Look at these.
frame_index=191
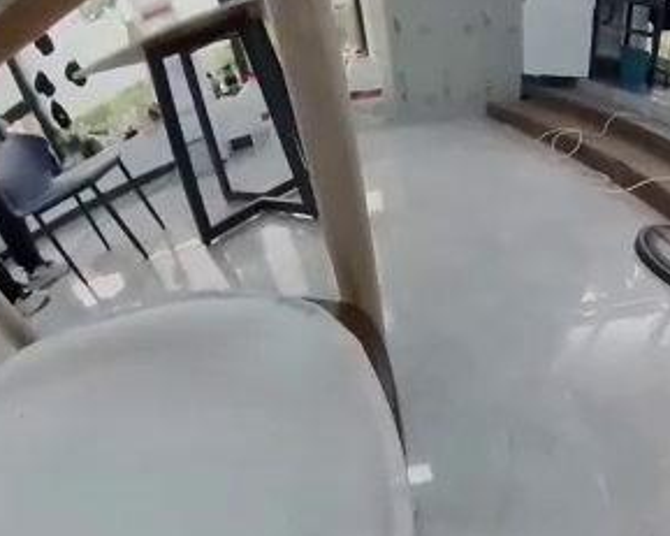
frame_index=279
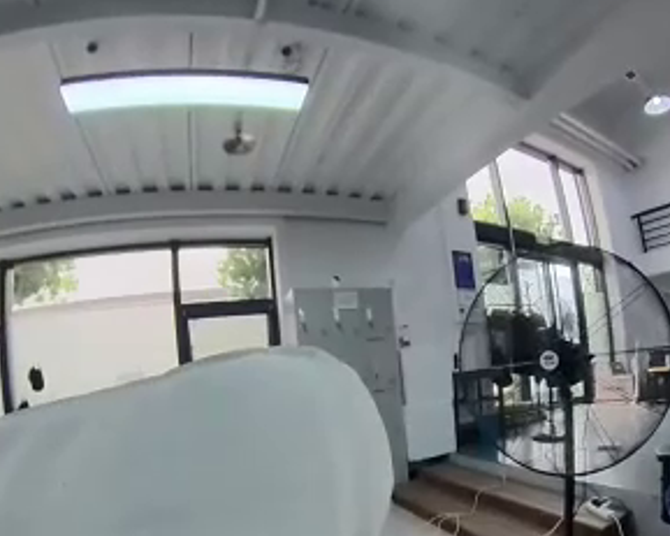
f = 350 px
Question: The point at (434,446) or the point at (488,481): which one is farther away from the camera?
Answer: The point at (434,446)

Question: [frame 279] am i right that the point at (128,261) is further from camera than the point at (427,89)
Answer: Yes

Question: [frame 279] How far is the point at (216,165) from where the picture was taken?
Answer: 135.9 inches

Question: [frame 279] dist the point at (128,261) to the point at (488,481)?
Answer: 170.1 inches

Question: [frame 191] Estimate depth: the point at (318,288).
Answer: 46.4 inches

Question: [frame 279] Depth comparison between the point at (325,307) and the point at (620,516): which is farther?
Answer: The point at (325,307)

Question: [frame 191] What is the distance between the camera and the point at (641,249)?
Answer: 42.3 inches

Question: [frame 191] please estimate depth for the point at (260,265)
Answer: 54.8 inches

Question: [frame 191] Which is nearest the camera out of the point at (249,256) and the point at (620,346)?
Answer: The point at (620,346)

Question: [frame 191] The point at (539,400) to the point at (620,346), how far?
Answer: 12.5 inches

